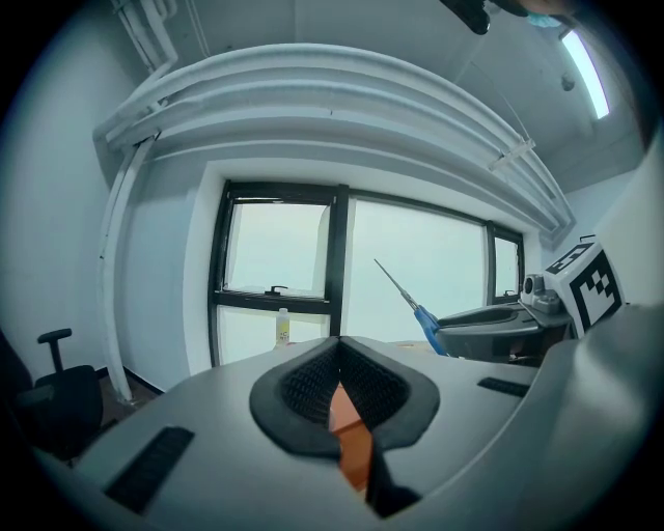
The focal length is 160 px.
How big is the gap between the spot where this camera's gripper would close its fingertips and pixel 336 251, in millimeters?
953

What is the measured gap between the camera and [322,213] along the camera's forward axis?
1.14 metres

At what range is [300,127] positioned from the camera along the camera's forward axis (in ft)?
2.58

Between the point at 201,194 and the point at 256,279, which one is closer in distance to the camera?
the point at 201,194

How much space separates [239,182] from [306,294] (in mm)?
1013

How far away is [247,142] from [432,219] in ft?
5.08

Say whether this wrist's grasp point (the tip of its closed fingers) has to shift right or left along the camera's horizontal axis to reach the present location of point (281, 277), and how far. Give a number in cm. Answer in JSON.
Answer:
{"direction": "left", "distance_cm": 38.2}

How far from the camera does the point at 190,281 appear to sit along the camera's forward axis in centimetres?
74.3

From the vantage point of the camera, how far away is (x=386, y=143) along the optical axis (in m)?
0.87

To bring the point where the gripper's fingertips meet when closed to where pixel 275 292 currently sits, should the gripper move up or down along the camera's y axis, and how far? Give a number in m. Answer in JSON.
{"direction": "down", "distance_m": 0.155}

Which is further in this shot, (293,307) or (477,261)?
(477,261)

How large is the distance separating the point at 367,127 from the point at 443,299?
144.3cm

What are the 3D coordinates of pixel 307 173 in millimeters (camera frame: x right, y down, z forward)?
(-173, -607, 960)

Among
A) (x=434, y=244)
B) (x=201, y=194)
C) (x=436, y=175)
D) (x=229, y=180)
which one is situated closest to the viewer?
(x=201, y=194)

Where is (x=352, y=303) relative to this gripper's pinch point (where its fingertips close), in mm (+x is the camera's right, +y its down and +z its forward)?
(129, 235, 1010)

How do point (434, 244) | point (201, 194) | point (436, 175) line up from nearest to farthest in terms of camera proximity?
point (201, 194)
point (436, 175)
point (434, 244)

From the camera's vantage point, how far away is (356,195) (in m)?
1.13

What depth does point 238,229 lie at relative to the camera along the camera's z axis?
1.07 m

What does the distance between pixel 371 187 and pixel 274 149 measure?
71.3cm

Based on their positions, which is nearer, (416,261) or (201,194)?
(201,194)

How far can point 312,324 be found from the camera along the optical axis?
107.8cm

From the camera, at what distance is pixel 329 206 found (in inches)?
44.01

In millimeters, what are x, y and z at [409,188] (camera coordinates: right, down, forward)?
(550, -551, 1008)

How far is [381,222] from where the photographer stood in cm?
117.9

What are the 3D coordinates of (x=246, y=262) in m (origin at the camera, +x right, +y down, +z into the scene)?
(-0.645, -0.008, 1.074)

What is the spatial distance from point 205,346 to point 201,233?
0.78m

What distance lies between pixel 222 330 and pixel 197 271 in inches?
19.60
